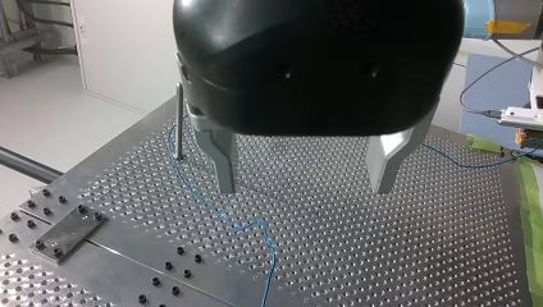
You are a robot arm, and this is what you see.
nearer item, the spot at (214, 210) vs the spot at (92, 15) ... the spot at (214, 210)
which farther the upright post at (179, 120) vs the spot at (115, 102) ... the spot at (115, 102)
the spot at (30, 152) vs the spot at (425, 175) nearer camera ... the spot at (425, 175)
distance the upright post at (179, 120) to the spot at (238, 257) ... 270 mm
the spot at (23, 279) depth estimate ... 502 mm
